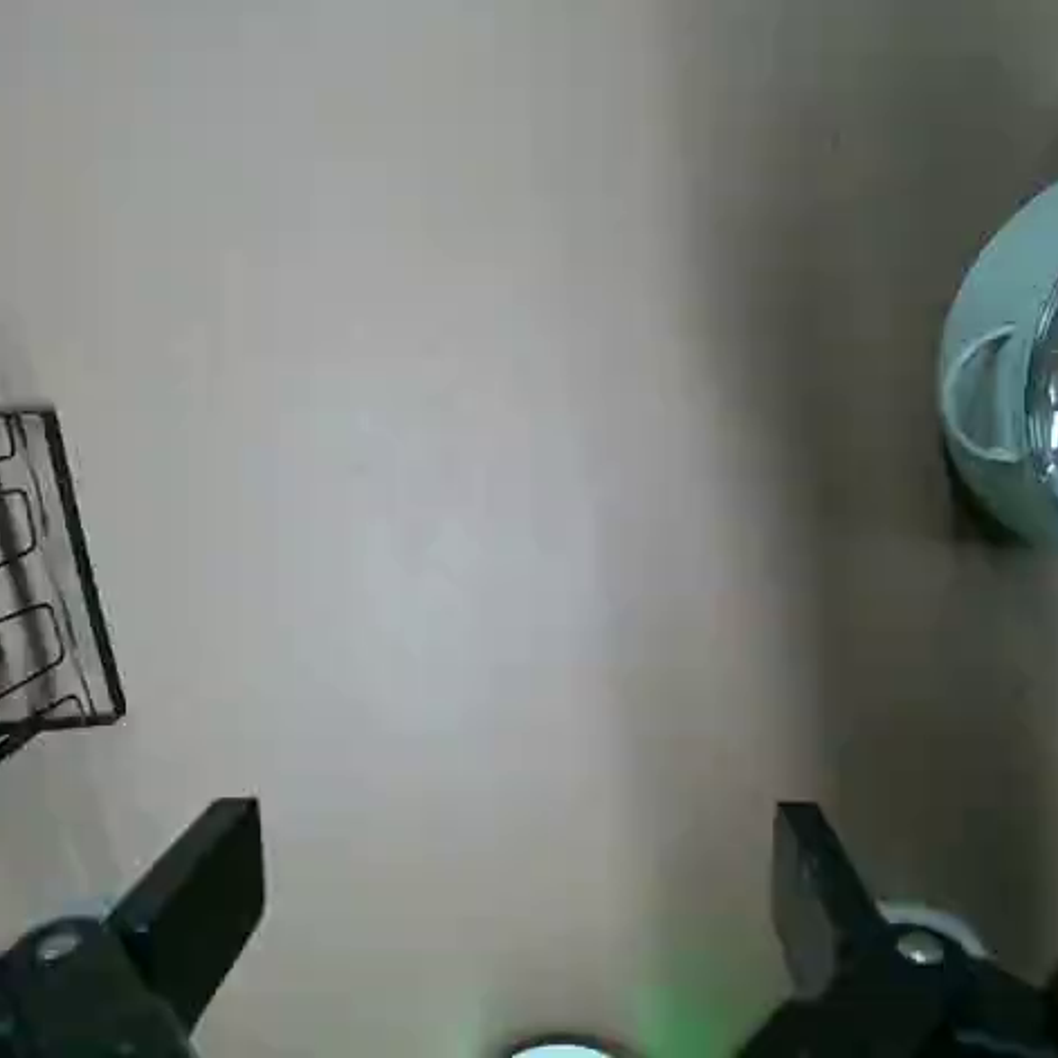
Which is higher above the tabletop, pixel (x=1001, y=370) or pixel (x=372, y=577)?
pixel (x=1001, y=370)
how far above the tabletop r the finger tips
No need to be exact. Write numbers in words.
forty-four centimetres
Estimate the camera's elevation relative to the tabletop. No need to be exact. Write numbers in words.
fifty-eight centimetres
